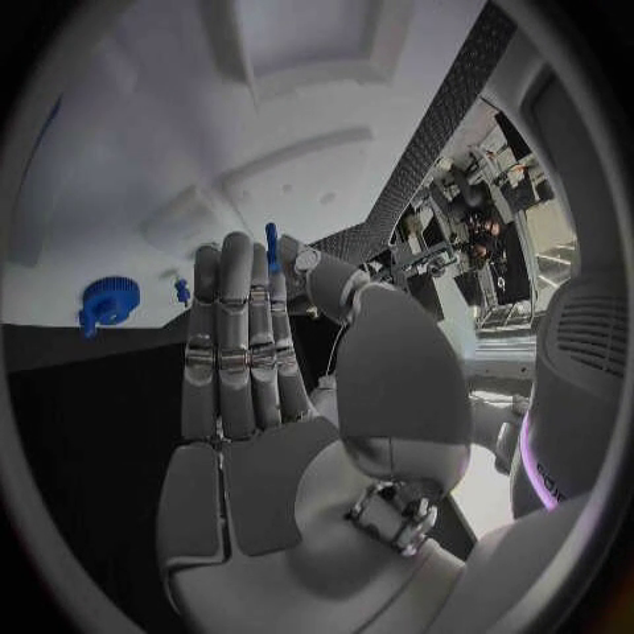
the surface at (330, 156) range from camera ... 0.112 m.
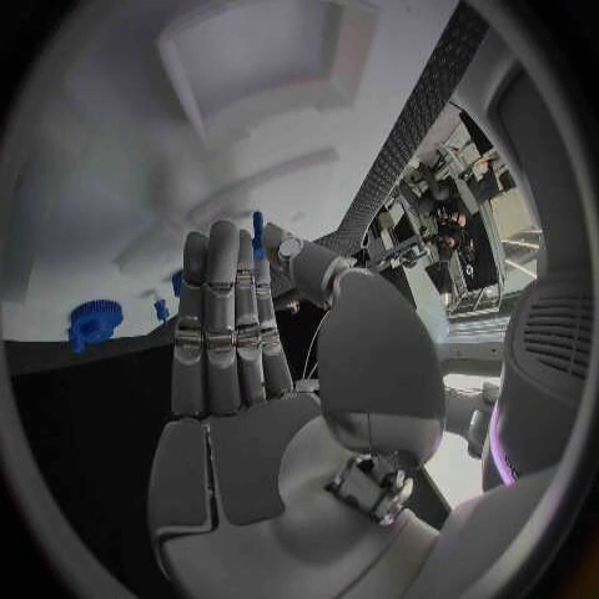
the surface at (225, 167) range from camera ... 0.079 m.
